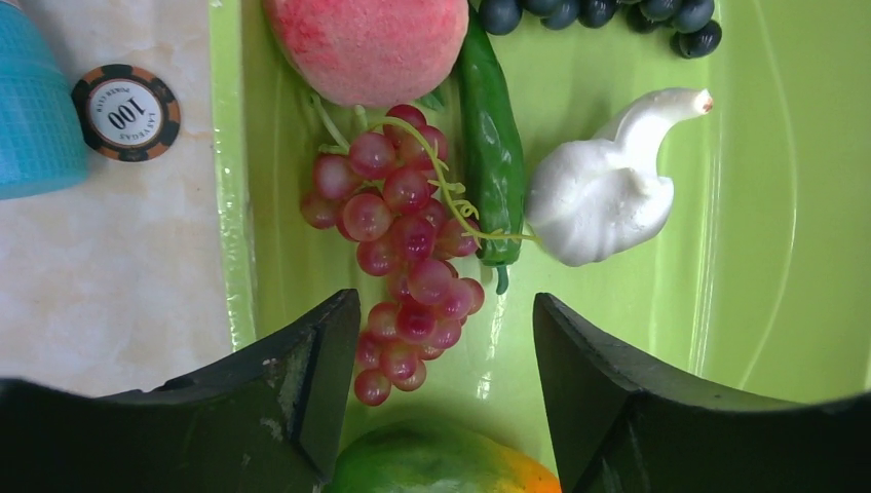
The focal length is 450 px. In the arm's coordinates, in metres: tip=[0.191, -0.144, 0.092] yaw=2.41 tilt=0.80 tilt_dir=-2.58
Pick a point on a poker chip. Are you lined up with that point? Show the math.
Poker chip: at (125, 102)
Spot straight below the gripper: (424, 289)
Error right in the image: about -0.116 m
Error up in the image: about 0.075 m
Image right, in the arm's axes = (cos(yaw), sin(yaw)) = (cos(2.41), sin(2.41)) = (-0.744, 0.668)
Image up, in the arm's axes = (-sin(yaw), cos(yaw)) = (-0.668, -0.744)
Move = error right * image right + error up * image up = -0.116 * (-0.744, 0.668) + 0.075 * (-0.668, -0.744) = (0.036, -0.133) m
Target = tip + move = (0.191, -0.144) + (0.036, -0.133) = (0.227, -0.277) m
Distance to move = sqrt(0.036^2 + (-0.133)^2) = 0.138 m
Lined up (within 0.02 m)? 0.138 >= 0.02, so no
